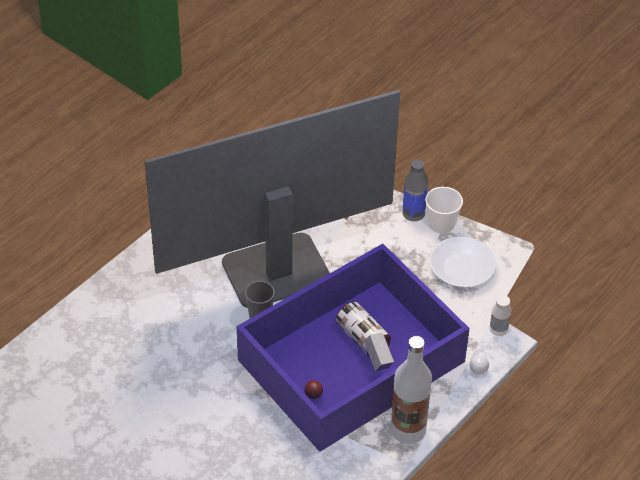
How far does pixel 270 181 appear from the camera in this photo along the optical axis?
353.3cm

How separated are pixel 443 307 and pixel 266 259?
43.1 cm

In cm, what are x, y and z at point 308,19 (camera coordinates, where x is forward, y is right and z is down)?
(576.9, -4.0, -77.5)

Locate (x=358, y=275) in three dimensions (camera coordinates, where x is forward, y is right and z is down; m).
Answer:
(3.672, 0.086, 0.079)

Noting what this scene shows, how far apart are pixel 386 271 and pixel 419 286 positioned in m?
0.126

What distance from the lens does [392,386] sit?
3463 mm

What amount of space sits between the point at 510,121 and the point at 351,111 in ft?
6.744

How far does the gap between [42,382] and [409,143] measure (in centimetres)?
211.9

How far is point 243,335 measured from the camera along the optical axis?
350.2cm

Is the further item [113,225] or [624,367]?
[113,225]

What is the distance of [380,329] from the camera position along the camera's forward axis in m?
3.581

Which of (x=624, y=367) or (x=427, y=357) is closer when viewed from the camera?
(x=427, y=357)

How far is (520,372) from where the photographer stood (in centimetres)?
476.2

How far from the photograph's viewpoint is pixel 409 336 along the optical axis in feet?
11.969

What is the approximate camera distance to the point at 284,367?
3.586 meters

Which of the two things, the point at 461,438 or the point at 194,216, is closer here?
the point at 194,216

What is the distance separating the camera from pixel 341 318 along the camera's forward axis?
142.30 inches

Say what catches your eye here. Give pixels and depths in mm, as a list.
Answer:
- monitor (272, 193): 3550 mm
- plate (463, 261): 3794 mm
